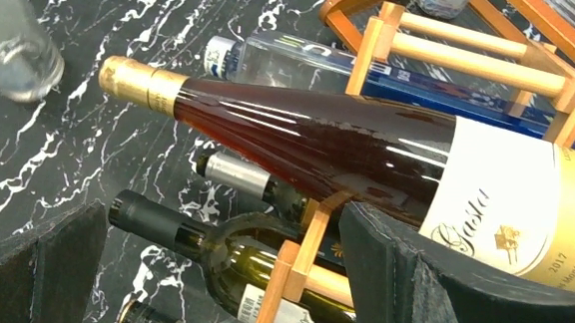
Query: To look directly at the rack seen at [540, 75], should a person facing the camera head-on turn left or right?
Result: Left.
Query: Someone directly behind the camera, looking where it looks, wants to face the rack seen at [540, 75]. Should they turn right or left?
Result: Right.
